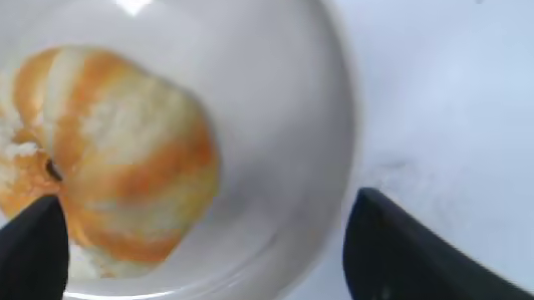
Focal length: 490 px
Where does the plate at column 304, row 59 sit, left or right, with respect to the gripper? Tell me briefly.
The answer is right.
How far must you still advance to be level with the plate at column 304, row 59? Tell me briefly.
10.7 cm.
